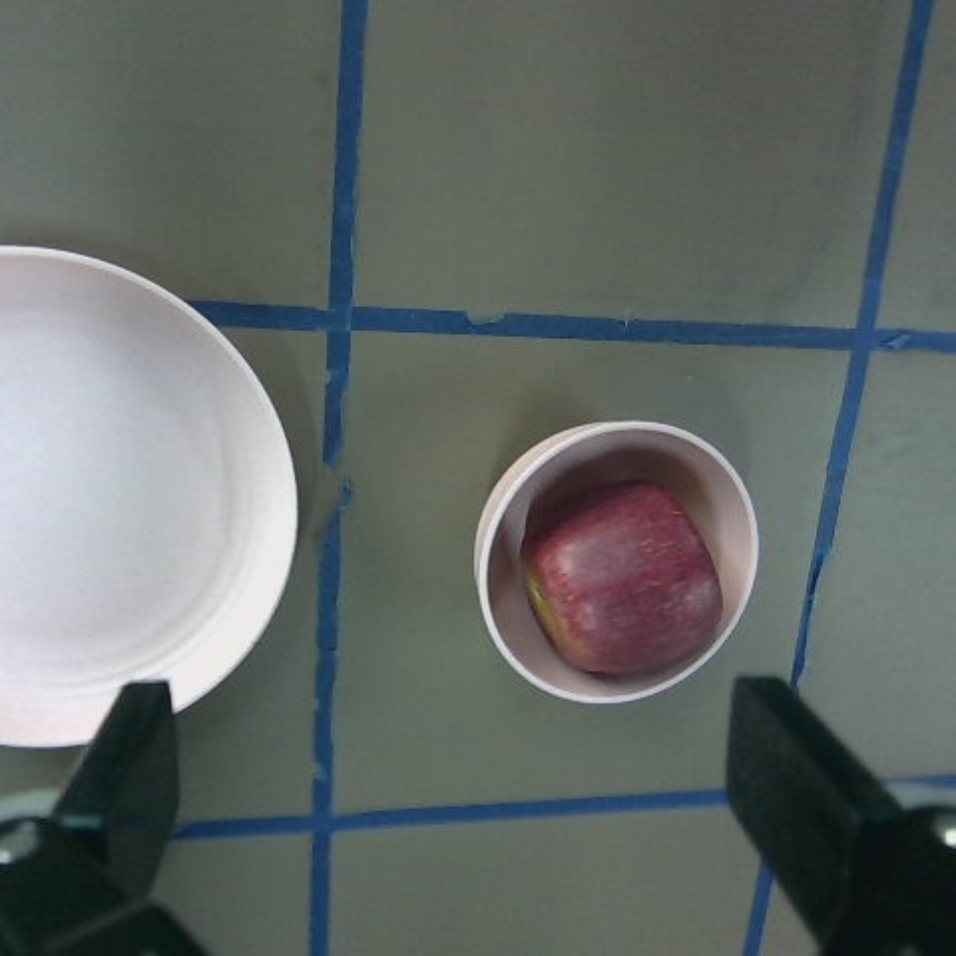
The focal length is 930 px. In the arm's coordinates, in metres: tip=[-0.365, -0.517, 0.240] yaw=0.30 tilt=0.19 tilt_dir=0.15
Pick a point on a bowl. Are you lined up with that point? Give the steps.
Bowl: pixel (660, 463)
Where the gripper would land: (311, 434)
Offset right in the picture ≈ 0.148 m
Offset up in the picture ≈ -0.016 m
Picture right, in the arm's axes = (cos(yaw), sin(yaw)) = (cos(0.30), sin(0.30)) = (0.955, 0.296)
Picture up, in the arm's axes = (-sin(yaw), cos(yaw)) = (-0.296, 0.955)
Move = offset right · picture right + offset up · picture up = 0.148 · (0.955, 0.296) + (-0.016) · (-0.296, 0.955) = (0.146, 0.029) m
Goal = tip + move = (-0.365, -0.517) + (0.146, 0.029) = (-0.219, -0.488) m
Length of the move = √(0.146² + 0.029²) = 0.149 m
Lined up (within 0.02 m)? 0.149 ≥ 0.02, so no
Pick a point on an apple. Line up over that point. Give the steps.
Apple: pixel (620, 572)
Where the gripper would land: (311, 434)
Offset right in the picture ≈ 0.112 m
Offset up in the picture ≈ -0.048 m
Picture right, in the arm's axes = (cos(yaw), sin(yaw)) = (cos(0.30), sin(0.30)) = (0.955, 0.296)
Picture up, in the arm's axes = (-sin(yaw), cos(yaw)) = (-0.296, 0.955)
Move = offset right · picture right + offset up · picture up = 0.112 · (0.955, 0.296) + (-0.048) · (-0.296, 0.955) = (0.121, -0.013) m
Goal = tip + move = (-0.365, -0.517) + (0.121, -0.013) = (-0.244, -0.530) m
Length of the move = √(0.121² + (-0.013)²) = 0.122 m
Lined up before the move (within 0.02 m)? 0.122 ≥ 0.02, so no
